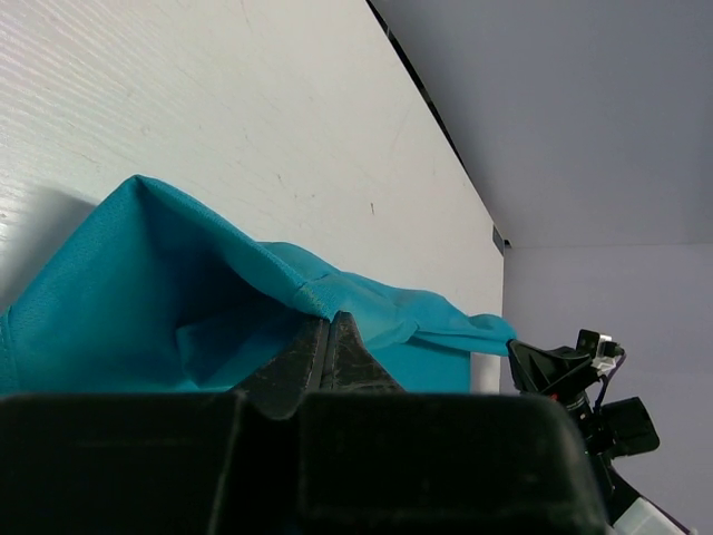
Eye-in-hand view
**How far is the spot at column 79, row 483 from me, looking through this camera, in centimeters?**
3.0 centimeters

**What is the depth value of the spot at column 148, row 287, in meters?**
0.170 meters

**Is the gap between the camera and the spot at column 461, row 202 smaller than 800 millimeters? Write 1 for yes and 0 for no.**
1

